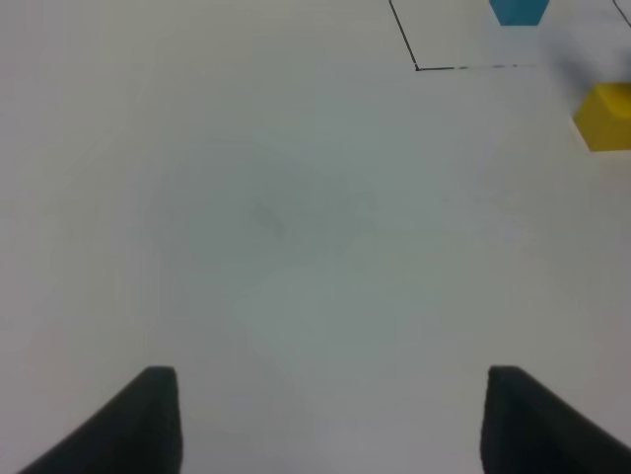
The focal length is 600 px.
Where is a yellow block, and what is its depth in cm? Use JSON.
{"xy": [603, 118], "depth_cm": 46.8}
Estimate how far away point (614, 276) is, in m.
0.420
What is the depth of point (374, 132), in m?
0.477
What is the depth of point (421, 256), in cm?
41.2
